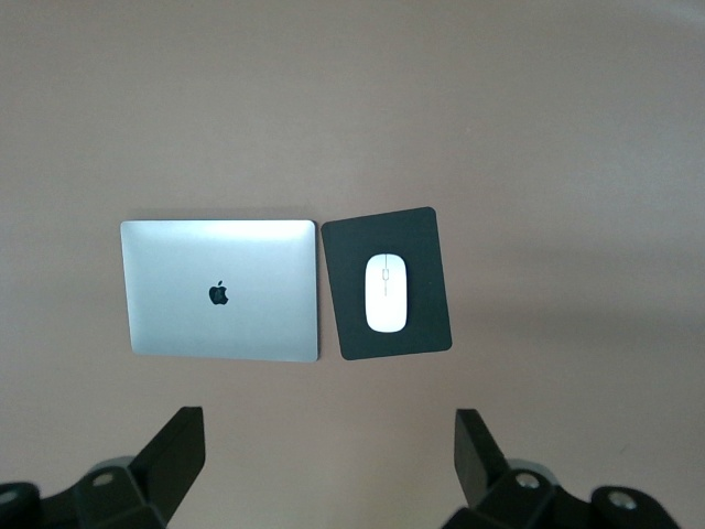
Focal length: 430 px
the white mouse depth along approach from the gripper tips: 43.5 centimetres
offset from gripper axis to the white mouse: 5.1 centimetres to the right; 1.9 centimetres up
